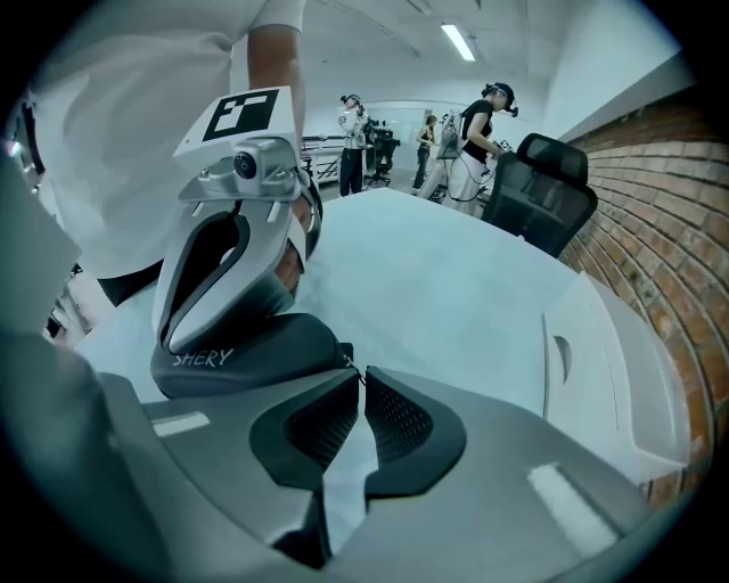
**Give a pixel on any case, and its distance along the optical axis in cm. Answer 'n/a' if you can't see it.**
(245, 356), 8.3 cm

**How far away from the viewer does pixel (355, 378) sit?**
Approximately 9.8 cm.

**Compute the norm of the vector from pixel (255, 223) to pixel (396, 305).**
Approximately 15.6 cm.

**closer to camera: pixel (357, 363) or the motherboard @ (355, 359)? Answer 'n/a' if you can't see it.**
n/a

